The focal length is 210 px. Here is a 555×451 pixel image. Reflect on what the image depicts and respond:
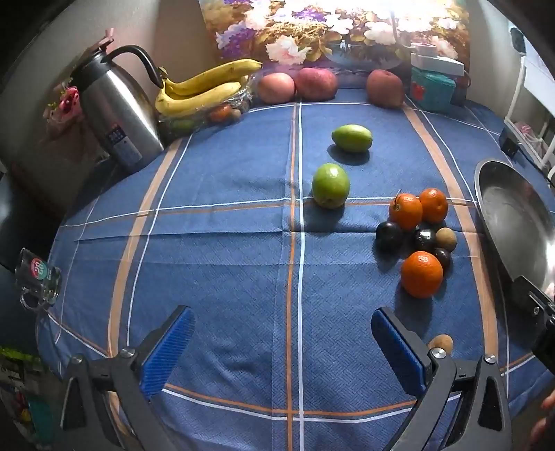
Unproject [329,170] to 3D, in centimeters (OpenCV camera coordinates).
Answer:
(4.8, -7.2, 19.5)

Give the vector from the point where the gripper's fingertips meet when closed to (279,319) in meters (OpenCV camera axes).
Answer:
(-0.001, 0.029, 0.043)

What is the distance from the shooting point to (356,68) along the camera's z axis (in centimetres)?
30.2

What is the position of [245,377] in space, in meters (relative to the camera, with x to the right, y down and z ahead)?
(-0.030, 0.113, 0.154)

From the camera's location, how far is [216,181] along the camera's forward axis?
0.261 meters

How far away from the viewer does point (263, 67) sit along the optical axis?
32.1cm

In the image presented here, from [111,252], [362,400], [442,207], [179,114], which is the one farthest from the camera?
[179,114]

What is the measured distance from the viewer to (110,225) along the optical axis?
272mm

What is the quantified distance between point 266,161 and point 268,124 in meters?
0.094

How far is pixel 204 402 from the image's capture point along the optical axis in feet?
0.470

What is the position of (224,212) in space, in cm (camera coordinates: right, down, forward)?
(-6.5, -3.6, 23.5)

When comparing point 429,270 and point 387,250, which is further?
point 387,250

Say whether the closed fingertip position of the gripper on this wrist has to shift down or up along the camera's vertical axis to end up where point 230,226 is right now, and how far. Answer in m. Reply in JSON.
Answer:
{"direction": "up", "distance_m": 0.054}

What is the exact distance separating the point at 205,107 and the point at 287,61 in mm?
194

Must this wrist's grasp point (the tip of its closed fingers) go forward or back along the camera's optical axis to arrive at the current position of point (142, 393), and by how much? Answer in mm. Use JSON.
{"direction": "back", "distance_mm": 87}

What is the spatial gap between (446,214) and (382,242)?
86 millimetres

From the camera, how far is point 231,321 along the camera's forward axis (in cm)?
17.9

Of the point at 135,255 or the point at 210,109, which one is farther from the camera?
the point at 210,109

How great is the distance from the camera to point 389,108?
287 mm

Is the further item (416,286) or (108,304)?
(108,304)

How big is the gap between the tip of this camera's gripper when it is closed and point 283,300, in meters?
0.052

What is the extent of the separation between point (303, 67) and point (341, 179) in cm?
31.9

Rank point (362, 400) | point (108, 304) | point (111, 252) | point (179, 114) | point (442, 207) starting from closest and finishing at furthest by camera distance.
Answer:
point (362, 400) → point (442, 207) → point (108, 304) → point (111, 252) → point (179, 114)

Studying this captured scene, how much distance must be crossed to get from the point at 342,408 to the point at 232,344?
109mm

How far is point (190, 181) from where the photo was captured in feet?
0.894

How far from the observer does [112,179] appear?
13.41 inches

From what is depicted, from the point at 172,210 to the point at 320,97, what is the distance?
312mm
